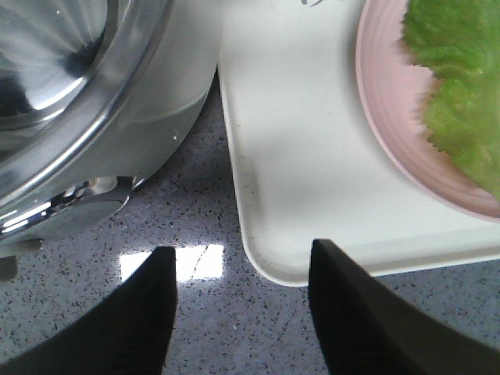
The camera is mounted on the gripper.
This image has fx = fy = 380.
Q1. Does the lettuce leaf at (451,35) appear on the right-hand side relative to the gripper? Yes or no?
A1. yes

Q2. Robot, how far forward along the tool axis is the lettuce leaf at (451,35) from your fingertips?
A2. about 14.6 centimeters

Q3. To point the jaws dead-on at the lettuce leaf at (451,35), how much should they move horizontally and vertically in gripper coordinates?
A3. right 13.1 centimeters / up 6.2 centimeters

